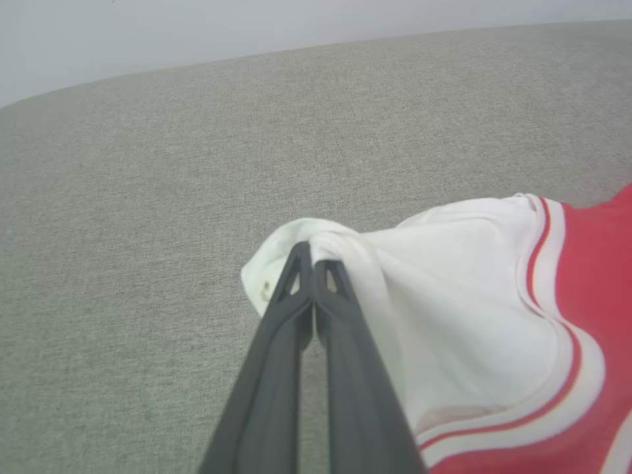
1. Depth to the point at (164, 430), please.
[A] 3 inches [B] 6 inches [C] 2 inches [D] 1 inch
B
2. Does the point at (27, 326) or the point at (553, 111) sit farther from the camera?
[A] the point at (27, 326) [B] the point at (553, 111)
B
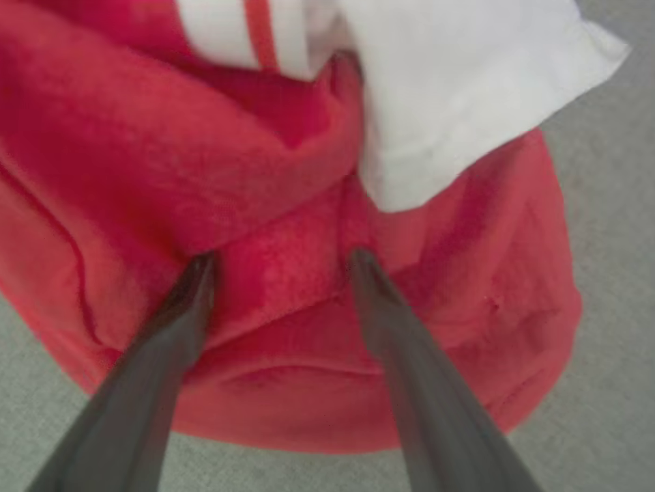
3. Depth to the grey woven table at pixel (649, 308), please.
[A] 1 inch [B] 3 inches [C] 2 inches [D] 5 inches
D
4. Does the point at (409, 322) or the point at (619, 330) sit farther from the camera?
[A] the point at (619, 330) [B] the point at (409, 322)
A
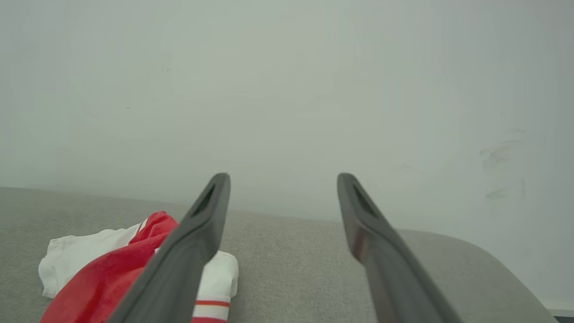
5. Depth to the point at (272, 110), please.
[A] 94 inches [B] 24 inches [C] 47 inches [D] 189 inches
B
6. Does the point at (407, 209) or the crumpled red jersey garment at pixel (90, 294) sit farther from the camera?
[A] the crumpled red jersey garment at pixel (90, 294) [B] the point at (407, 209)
B
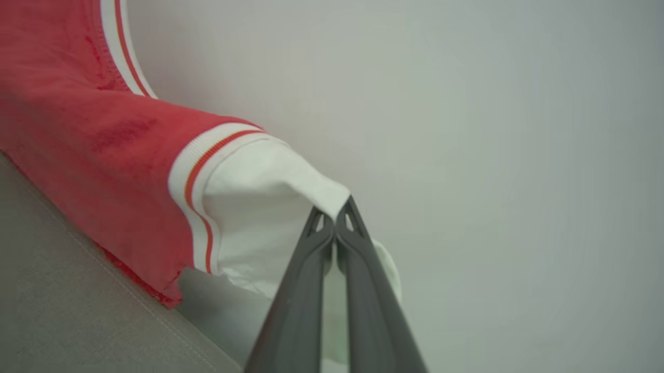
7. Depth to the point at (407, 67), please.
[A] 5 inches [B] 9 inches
B
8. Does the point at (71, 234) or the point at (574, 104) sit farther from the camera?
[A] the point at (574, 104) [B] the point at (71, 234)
B
